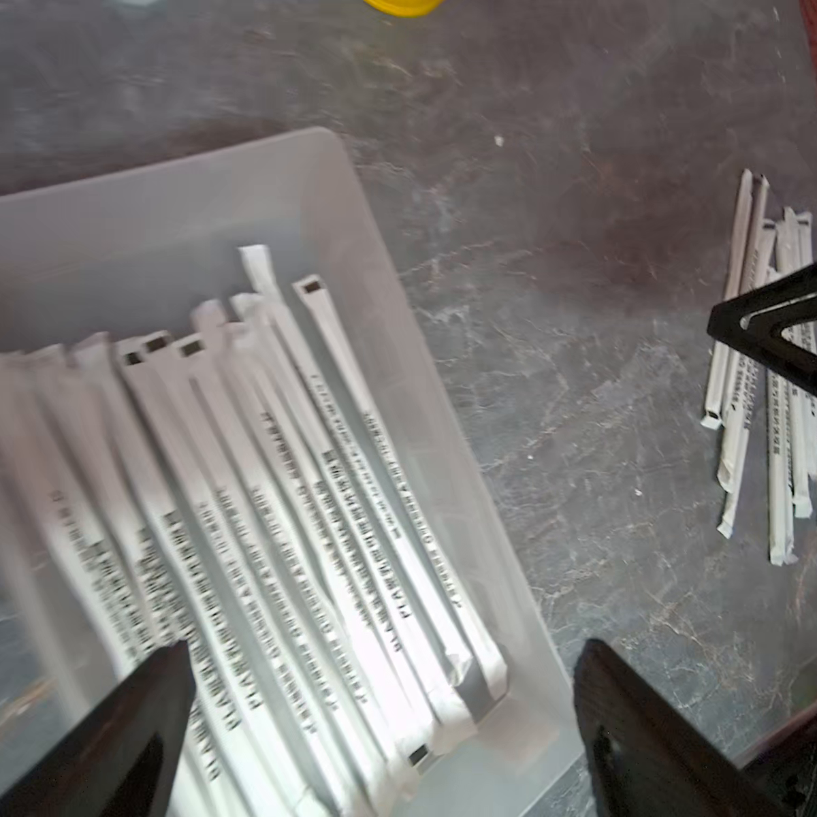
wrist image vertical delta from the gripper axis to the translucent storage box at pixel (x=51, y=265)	4.8 cm up.
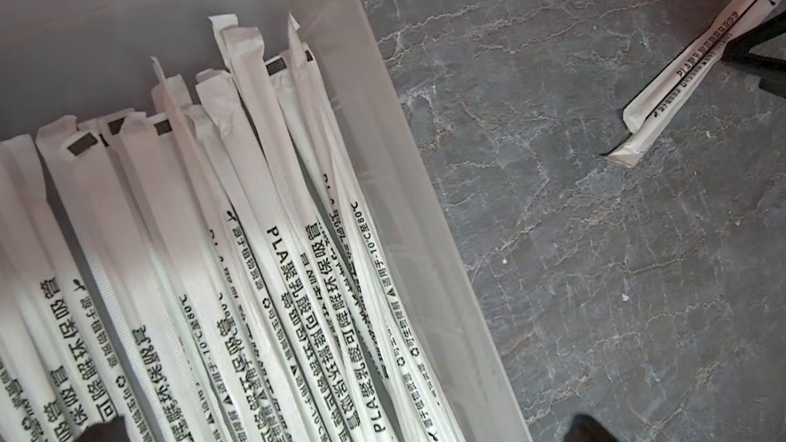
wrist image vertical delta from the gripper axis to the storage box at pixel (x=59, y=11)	5.2 cm up.
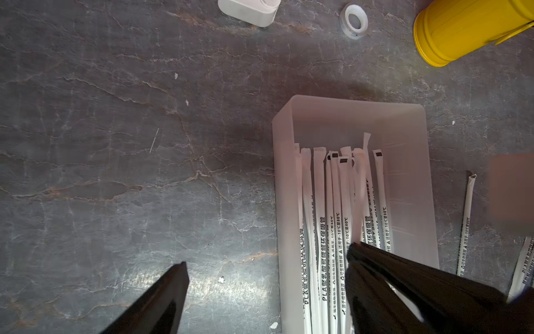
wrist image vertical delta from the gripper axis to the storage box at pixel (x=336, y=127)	1.9 cm up.
